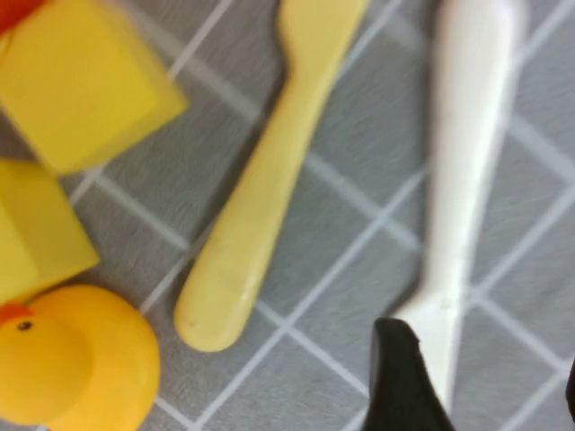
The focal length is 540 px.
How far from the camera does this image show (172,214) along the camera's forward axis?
176 mm

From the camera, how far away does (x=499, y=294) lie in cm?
17.5

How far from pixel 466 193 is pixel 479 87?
0.031 meters

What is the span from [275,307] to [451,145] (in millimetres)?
75

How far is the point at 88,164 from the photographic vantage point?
15.3 centimetres

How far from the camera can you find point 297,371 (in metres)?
0.182

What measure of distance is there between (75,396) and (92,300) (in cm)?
2.8

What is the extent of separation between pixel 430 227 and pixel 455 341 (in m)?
0.039

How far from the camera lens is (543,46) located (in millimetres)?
163

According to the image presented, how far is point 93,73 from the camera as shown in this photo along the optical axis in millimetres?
141

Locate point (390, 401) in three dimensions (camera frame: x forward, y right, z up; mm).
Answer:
(78, 15, -26)

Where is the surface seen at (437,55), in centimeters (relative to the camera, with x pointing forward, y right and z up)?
(16.4, 4.6, 5.0)

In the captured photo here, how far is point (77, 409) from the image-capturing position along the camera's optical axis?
160mm

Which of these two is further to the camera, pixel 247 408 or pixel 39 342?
pixel 247 408

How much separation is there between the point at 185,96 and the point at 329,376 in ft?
0.337

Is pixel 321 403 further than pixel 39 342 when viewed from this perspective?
Yes

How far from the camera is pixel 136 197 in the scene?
17.5 centimetres

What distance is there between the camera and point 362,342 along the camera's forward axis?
0.179m

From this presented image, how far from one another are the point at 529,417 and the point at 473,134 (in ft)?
0.316

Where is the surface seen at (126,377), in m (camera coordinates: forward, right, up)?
(0.165, -0.048, -0.047)
